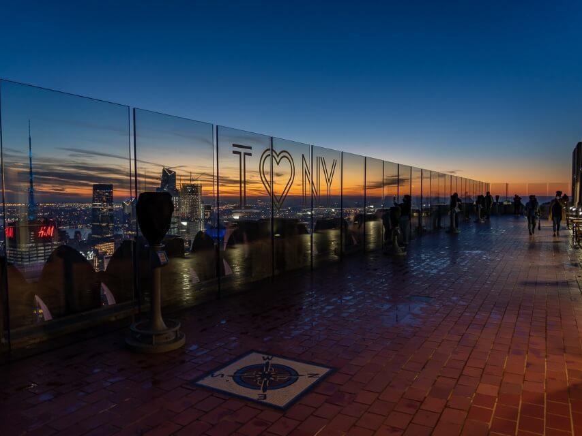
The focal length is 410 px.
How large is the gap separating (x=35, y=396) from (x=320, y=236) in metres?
7.31

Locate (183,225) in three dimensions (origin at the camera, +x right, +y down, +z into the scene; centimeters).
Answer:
(-161, 11, 617)

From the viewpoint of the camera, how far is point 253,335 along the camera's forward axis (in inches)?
194

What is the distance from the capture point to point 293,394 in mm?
3418

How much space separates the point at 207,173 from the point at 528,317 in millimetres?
5076

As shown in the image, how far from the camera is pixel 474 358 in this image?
4.17 meters

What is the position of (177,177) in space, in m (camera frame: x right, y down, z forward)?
(-1.62, -0.58, 5.92)

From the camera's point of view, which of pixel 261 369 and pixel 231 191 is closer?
pixel 261 369

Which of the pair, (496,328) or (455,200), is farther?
(455,200)

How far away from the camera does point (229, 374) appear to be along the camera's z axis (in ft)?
12.6

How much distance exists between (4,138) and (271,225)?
4883 mm

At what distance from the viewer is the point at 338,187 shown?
1083cm

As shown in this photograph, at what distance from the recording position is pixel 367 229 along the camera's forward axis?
12.7 m

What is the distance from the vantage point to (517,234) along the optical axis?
18083 mm

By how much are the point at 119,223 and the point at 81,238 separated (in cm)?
50

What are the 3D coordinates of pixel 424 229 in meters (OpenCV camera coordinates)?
(5.88, 0.53, 18.19)

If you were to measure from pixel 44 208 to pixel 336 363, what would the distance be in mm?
3572

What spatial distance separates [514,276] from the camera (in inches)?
338

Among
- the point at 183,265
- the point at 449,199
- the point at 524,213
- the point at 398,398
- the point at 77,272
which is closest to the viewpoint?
the point at 398,398

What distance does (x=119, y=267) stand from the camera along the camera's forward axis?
554 cm

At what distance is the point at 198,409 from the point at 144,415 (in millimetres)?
400

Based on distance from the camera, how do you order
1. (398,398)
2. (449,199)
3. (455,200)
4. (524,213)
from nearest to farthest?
(398,398)
(455,200)
(449,199)
(524,213)

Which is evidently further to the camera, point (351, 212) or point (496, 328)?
point (351, 212)
